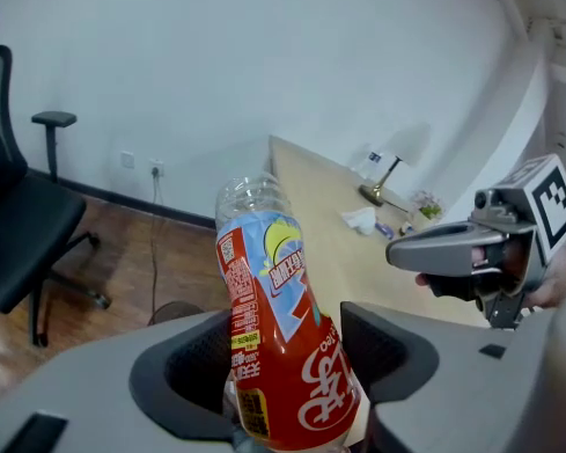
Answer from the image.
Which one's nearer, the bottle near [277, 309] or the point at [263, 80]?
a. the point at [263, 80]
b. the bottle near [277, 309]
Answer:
b. the bottle near [277, 309]
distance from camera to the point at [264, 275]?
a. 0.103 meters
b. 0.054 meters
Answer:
a. 0.103 meters
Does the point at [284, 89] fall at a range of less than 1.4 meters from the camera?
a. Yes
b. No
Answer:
a. Yes
